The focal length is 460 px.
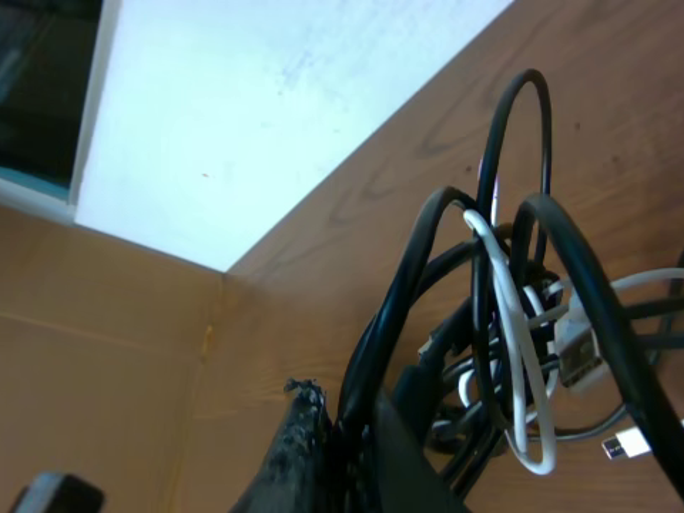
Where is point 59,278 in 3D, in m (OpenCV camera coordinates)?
(-0.569, 0.045, 0.905)

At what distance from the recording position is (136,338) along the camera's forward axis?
3.116 feet

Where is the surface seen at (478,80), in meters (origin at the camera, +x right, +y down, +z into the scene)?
(0.140, -0.182, 0.482)

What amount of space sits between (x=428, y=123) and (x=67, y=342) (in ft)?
2.56

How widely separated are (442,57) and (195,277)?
2.485 ft

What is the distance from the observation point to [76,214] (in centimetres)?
95.3

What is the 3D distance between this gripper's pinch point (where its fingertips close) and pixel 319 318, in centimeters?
51.5

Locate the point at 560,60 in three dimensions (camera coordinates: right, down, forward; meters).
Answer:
(0.182, -0.163, 0.388)

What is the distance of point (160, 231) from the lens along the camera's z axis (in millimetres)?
979

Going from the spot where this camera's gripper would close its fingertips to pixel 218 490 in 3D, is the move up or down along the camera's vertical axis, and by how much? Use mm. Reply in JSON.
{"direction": "down", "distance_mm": 323}

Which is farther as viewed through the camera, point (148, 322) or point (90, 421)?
point (148, 322)

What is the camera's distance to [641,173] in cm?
29.4

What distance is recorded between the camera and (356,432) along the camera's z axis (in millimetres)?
75

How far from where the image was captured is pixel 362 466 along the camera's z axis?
66 millimetres

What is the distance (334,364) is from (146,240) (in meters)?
0.67

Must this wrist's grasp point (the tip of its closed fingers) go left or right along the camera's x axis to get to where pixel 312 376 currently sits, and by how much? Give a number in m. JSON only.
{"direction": "left", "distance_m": 0.033}

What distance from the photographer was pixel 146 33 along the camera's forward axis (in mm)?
560

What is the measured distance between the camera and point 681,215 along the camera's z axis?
0.872 feet

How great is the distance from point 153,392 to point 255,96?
0.64 metres

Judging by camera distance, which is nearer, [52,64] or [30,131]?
[52,64]

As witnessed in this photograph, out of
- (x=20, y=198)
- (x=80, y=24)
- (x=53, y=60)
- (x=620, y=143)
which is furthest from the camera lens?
(x=20, y=198)

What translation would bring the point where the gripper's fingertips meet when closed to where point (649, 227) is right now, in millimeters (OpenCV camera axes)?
(186, -52, 184)

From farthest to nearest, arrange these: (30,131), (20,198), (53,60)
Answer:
1. (20,198)
2. (30,131)
3. (53,60)

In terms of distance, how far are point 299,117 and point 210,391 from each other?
0.56 meters

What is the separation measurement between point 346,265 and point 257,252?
39.2cm

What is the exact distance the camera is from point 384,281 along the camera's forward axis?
1.657 feet

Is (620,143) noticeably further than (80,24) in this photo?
No
